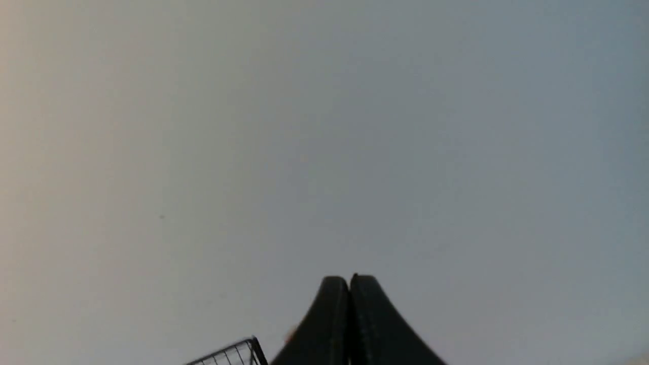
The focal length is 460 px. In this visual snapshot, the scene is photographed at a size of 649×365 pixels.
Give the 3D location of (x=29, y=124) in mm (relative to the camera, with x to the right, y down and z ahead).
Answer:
(-269, -58, 408)

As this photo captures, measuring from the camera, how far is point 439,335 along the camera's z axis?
19.10 inches

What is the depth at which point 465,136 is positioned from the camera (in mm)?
462

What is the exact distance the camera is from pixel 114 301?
17.40 inches

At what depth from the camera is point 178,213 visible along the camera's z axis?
0.438 meters

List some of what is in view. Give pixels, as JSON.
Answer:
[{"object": "rack", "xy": [239, 353]}]

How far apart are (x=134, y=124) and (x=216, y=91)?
79 mm

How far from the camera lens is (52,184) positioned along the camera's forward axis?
0.420m

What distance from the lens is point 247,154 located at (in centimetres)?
43.8

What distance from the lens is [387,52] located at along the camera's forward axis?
0.440 meters

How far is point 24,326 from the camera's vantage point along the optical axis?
43.5 cm

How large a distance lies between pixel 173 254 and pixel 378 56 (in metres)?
0.273

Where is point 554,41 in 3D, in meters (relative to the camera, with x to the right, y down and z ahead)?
(0.218, -0.148, 0.457)

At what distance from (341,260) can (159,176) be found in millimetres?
192

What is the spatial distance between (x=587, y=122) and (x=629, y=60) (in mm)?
75
